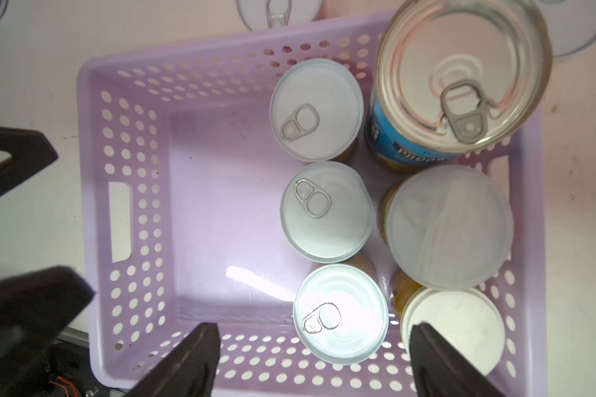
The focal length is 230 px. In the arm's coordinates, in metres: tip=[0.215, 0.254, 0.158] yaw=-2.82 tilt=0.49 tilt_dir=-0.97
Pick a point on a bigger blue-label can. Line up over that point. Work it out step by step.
Bigger blue-label can: pixel (461, 74)
Where the gripper would land: (336, 273)
Gap right in the picture ≈ 0.072 m
Gap up in the picture ≈ 0.118 m
Picture right, in the arm's axes = (cos(yaw), sin(yaw)) = (cos(-2.82), sin(-2.82)) = (-0.949, -0.316)
Picture up, in the arm's axes = (-sin(yaw), cos(yaw)) = (0.316, -0.949)
Move = gap right × picture right + gap up × picture up = 0.072 × (-0.949, -0.316) + 0.118 × (0.316, -0.949) = (-0.031, -0.135) m
Goal = tip + move = (0.215, 0.254) + (-0.031, -0.135) = (0.184, 0.119) m
Length of the move = √((-0.031)² + (-0.135)²) = 0.139 m
Already lined up (within 0.02 m)? 0.139 ≥ 0.02, so no
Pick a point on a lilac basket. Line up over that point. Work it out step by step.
Lilac basket: pixel (127, 117)
Where the gripper would land: (336, 273)
Gap right in the picture ≈ -0.208 m
Gap up in the picture ≈ 0.132 m
Picture right, in the arm's axes = (cos(yaw), sin(yaw)) = (cos(-2.82), sin(-2.82)) = (-0.949, -0.316)
Picture up, in the arm's axes = (-sin(yaw), cos(yaw)) = (0.316, -0.949)
Move = gap right × picture right + gap up × picture up = -0.208 × (-0.949, -0.316) + 0.132 × (0.316, -0.949) = (0.239, -0.060) m
Goal = tip + move = (0.215, 0.254) + (0.239, -0.060) = (0.454, 0.194) m
Length of the move = √(0.239² + (-0.060)²) = 0.246 m
Already lined up (within 0.02 m)? 0.246 ≥ 0.02, so no
